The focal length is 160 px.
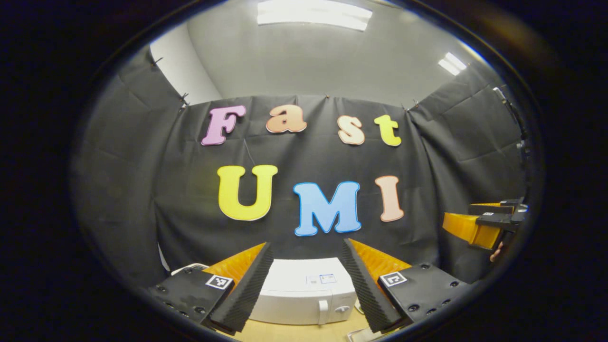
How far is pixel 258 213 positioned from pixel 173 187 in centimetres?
57.4

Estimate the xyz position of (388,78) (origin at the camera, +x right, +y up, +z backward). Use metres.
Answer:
(1.315, 1.689, -1.616)

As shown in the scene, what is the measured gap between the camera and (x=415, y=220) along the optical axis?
0.705m

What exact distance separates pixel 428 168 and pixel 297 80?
224.3 centimetres

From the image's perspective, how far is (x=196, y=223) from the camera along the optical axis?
63.7cm

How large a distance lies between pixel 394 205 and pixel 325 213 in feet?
1.377

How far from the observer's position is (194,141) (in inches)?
31.18

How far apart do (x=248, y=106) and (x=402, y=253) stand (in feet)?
4.822

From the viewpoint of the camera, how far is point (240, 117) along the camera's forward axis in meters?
0.888

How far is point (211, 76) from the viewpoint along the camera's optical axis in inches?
66.30

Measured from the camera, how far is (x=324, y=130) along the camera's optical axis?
0.887 meters

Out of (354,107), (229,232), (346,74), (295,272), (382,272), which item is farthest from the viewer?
(346,74)

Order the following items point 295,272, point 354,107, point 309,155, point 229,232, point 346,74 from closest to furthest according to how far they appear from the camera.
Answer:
point 295,272 → point 229,232 → point 309,155 → point 354,107 → point 346,74

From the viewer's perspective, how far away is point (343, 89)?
6.761 feet

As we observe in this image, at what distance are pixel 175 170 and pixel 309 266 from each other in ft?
3.104

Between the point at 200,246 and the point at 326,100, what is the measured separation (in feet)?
4.339

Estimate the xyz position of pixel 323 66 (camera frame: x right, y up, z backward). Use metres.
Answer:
(0.284, 1.794, -1.665)

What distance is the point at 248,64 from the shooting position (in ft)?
5.248

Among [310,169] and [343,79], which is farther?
[343,79]

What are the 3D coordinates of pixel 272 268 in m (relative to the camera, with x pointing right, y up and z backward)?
(-0.116, -0.400, -0.461)

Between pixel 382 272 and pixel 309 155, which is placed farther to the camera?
pixel 309 155

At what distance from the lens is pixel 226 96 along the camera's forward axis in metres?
2.237

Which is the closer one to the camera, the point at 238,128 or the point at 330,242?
the point at 330,242
